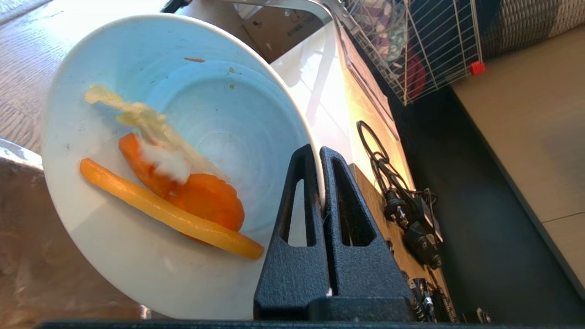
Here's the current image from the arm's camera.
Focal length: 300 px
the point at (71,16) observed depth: 0.575m
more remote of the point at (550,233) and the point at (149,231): the point at (550,233)
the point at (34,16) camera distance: 0.527m
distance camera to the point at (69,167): 0.132m
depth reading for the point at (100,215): 0.144m
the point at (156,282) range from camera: 0.150m
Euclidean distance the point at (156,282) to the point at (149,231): 0.027m
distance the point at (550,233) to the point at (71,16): 1.046m
